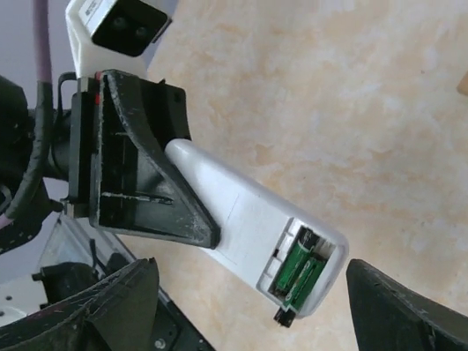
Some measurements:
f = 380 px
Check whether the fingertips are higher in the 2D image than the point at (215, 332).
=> yes
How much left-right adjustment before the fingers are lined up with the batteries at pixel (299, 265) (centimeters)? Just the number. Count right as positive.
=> +2.5
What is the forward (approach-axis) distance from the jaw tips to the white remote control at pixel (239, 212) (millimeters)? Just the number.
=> 62
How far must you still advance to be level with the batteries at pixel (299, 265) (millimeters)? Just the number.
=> 32
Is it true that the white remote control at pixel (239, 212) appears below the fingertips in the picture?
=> no
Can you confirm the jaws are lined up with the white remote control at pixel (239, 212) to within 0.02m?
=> no
